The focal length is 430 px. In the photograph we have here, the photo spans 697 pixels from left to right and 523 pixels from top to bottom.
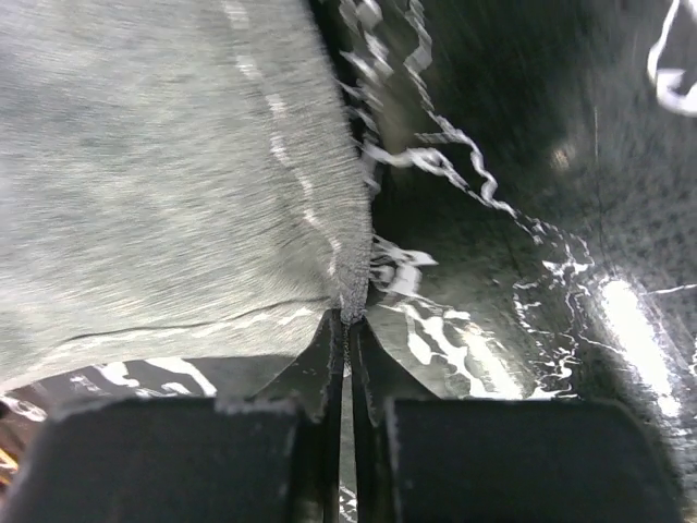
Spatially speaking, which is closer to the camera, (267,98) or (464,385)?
(267,98)

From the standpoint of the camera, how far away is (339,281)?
151mm

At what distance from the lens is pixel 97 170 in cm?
14.6

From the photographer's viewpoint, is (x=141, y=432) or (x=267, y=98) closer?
(x=141, y=432)

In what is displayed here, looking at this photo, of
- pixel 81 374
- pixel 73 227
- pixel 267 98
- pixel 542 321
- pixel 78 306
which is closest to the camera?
pixel 267 98

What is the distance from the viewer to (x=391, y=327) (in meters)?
0.158

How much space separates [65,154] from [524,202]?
0.149 metres

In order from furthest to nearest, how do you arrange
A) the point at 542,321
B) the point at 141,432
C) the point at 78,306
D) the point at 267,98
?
the point at 78,306, the point at 542,321, the point at 267,98, the point at 141,432

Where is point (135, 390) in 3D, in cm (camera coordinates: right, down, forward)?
(-12.3, 7.1, 24.0)

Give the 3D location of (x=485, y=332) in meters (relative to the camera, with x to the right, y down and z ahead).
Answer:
(0.046, 0.023, 0.148)

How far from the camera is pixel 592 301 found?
0.425ft

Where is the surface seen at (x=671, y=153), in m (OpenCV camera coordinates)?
(0.075, -0.027, 0.100)

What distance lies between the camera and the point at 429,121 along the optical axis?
109 millimetres

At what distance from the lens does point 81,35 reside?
0.117m

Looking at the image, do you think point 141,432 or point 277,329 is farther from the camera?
point 277,329

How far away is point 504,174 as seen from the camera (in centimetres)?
11.3

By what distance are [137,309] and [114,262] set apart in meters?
0.026

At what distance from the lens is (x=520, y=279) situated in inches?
5.18

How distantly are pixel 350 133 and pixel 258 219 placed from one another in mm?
45

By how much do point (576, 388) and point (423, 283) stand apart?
0.070m

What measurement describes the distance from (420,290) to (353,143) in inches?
2.14

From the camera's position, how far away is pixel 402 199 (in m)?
0.125

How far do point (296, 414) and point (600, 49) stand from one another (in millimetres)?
99

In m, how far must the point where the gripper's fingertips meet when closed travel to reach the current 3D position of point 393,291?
0.019

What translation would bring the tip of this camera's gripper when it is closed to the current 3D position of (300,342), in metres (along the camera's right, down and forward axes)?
(-0.020, 0.012, 0.026)

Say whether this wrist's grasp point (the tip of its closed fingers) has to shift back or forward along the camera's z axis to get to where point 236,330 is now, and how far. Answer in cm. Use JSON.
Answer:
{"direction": "forward", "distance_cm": 3.1}

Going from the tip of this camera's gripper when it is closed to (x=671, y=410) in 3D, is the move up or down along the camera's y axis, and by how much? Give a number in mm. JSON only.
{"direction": "down", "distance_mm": 31}
